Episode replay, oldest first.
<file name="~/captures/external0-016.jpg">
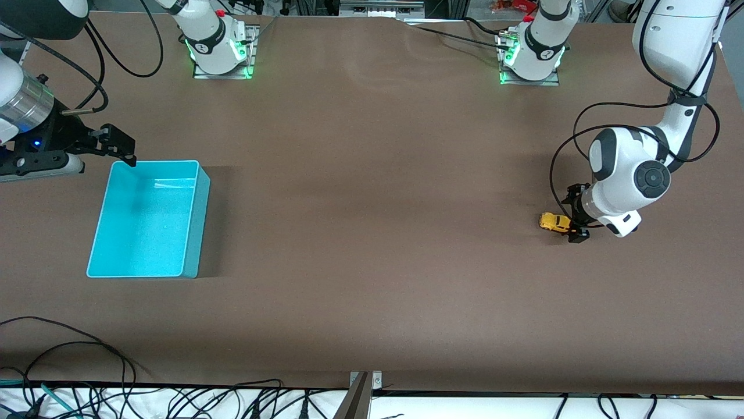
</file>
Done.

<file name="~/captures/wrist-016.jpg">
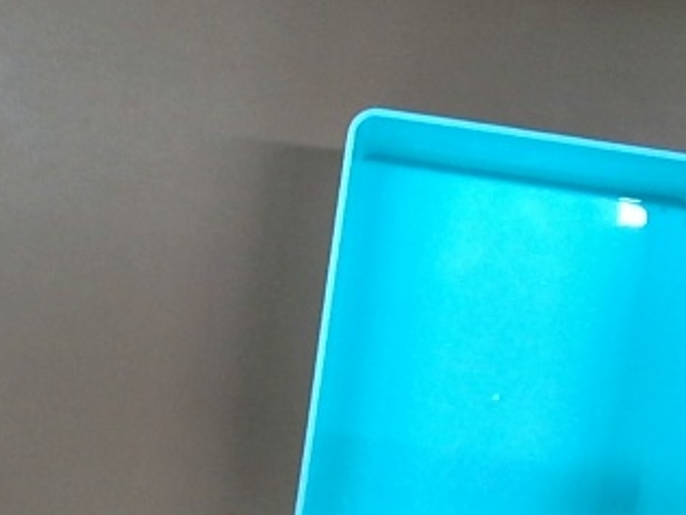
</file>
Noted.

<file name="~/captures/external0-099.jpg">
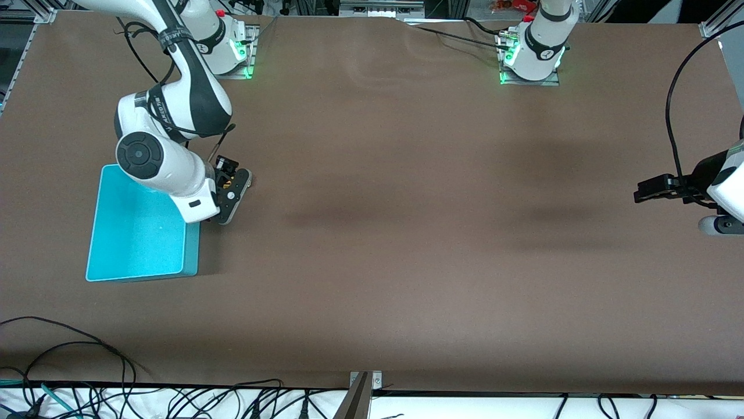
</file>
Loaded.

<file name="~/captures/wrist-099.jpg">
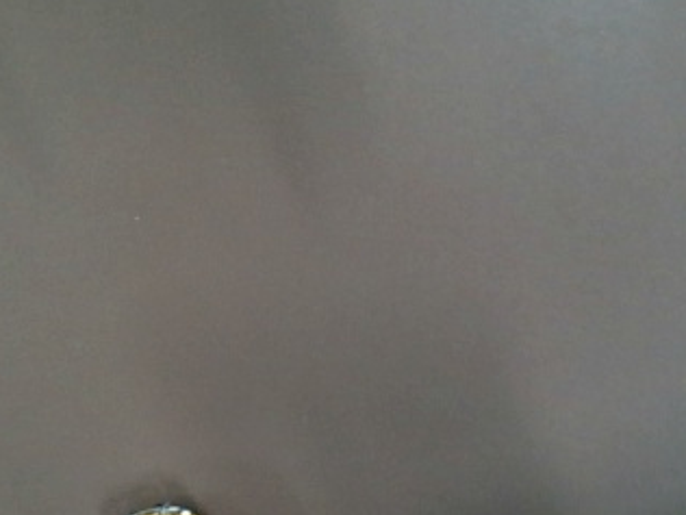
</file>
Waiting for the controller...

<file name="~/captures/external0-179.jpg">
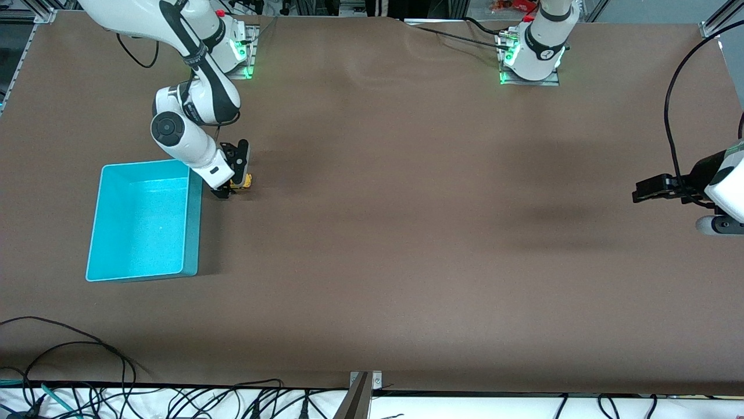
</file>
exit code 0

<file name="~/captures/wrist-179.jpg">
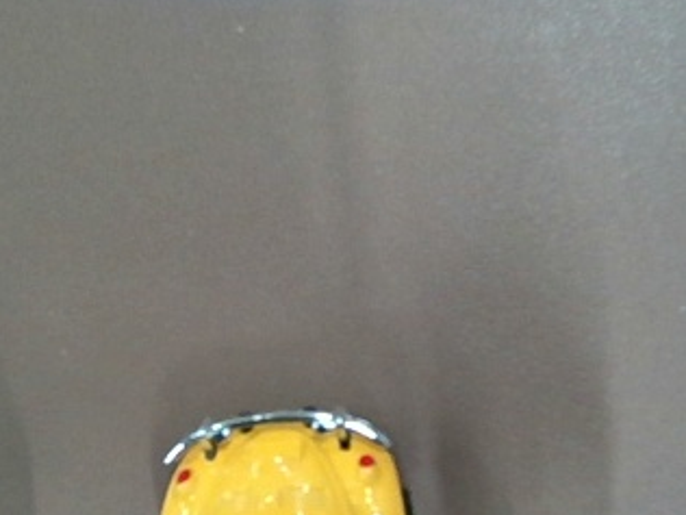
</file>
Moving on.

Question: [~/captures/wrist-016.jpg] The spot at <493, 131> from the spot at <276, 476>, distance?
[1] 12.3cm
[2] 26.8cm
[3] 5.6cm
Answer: [2]

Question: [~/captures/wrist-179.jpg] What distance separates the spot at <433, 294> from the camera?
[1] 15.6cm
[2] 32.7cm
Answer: [1]

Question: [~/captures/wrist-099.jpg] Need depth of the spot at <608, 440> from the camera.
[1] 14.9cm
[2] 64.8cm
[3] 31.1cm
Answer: [3]

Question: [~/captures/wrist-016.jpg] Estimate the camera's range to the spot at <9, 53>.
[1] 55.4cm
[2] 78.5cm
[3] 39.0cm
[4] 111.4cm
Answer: [1]

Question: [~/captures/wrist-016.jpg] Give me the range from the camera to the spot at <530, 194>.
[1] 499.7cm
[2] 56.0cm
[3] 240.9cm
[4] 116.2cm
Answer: [2]

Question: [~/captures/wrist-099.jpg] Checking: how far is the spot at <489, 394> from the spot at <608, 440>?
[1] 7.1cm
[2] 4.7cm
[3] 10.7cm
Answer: [2]

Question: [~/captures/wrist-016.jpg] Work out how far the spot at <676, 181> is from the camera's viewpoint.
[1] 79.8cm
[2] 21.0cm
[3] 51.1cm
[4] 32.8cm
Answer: [3]

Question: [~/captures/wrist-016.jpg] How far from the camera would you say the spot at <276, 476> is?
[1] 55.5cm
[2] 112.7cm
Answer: [1]

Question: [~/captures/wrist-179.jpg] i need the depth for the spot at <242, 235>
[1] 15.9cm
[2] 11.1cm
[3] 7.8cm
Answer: [1]

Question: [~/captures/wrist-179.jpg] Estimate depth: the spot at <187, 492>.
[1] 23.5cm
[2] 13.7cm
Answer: [2]

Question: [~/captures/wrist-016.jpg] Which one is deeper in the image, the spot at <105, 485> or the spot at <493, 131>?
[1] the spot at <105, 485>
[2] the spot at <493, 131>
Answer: [1]

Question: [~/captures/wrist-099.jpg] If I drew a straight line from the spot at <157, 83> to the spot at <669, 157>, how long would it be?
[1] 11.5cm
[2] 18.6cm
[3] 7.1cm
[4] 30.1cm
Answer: [2]

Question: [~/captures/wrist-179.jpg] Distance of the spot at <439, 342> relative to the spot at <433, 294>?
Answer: 0.9cm

